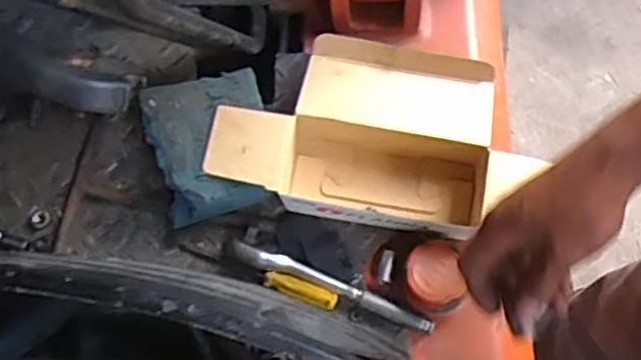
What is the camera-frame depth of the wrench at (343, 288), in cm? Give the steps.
Edges: (229, 246), (432, 327)
Physical size parallel to the image plane ≈ 19.2 cm
Size in the image = sqrt((432 - 229)^2 + (327 - 246)^2) = 219 px
Focal length ≈ 660 px
Distance = focal length * physical size / size in the image = 660 * 19.2 / 219 = 57.9 cm
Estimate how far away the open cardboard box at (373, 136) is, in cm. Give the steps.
Edges: (219, 107), (545, 167)
Physical size parallel to the image plane ≈ 30.7 cm
Size in the image = sqrt((545 - 219)^2 + (167 - 107)^2) = 331 px
Distance = focal length * physical size / size in the image = 660 * 30.7 / 331 = 61.2 cm
